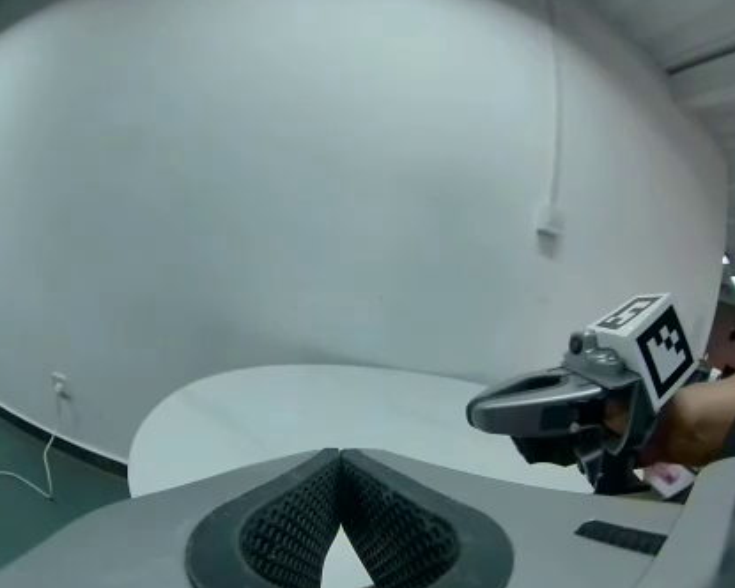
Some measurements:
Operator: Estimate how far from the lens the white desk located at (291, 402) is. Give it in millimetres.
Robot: Maybe 532 mm.
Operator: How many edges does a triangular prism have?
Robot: A triangular prism has nine edges.
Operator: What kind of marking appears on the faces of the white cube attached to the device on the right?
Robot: The faces of the cube bear black-and-white square patterns resembling fiducial markers.
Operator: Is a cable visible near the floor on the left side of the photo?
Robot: Yes, a white cable.
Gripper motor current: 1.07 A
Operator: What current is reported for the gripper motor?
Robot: The reported gripper motor current is 1.07 A.
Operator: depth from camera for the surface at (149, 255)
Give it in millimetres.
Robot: I'd say 689 mm.
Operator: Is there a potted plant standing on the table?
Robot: No, there is no potted plant on the table.
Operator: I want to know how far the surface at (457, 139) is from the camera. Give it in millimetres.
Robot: It's 776 mm away.
